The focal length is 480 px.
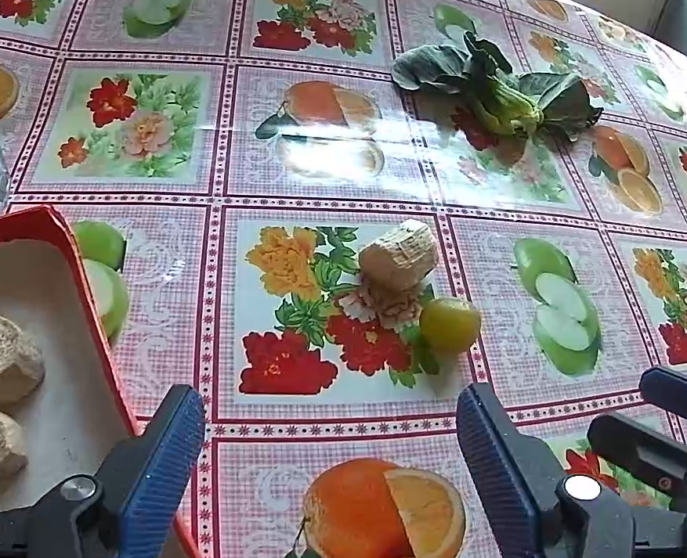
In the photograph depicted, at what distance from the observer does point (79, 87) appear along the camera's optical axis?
266 millimetres

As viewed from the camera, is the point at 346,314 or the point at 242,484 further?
the point at 346,314

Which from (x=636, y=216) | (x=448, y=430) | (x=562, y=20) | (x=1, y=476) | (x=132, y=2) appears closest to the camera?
(x=1, y=476)

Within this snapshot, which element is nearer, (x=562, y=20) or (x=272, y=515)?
(x=272, y=515)

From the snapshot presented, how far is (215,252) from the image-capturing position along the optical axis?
0.227 m

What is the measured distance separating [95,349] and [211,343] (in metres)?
0.050

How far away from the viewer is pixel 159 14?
0.969 ft

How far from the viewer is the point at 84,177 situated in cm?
23.7

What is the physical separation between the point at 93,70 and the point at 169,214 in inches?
5.45

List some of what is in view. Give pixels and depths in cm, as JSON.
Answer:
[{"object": "small yellow-green fruit", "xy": [448, 324], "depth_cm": 20.5}, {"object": "red-rimmed tray", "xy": [64, 246], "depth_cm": 18.4}, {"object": "leafy green vegetable", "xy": [499, 89], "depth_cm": 31.2}, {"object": "beige cut chunk", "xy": [399, 254], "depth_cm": 21.6}]

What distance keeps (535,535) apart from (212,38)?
0.339 m

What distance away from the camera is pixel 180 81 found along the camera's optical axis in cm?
28.5

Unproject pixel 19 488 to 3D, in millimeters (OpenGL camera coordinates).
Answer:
(-123, -82, -142)

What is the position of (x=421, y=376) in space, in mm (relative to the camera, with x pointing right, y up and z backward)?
(35, -43, -210)

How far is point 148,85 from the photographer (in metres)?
0.278

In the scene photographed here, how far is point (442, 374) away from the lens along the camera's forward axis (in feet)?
0.697

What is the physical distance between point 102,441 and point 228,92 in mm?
224

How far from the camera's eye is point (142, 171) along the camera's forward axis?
24.7cm
